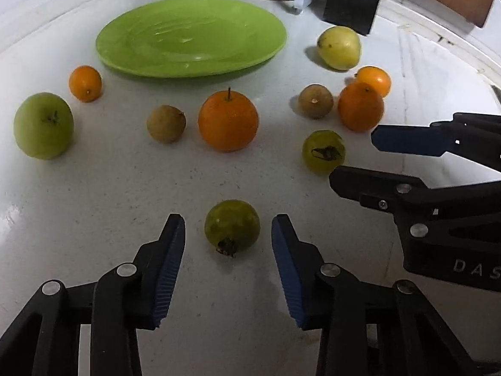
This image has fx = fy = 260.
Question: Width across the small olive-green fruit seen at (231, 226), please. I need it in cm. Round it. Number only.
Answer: 3

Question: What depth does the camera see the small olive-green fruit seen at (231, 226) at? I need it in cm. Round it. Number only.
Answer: 13

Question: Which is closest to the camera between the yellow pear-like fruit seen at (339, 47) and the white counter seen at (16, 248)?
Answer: white counter

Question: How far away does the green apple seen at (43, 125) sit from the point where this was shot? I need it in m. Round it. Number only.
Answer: 0.15

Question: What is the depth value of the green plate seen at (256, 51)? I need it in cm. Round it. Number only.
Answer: 25

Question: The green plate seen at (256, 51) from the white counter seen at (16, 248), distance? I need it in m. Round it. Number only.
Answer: 0.27

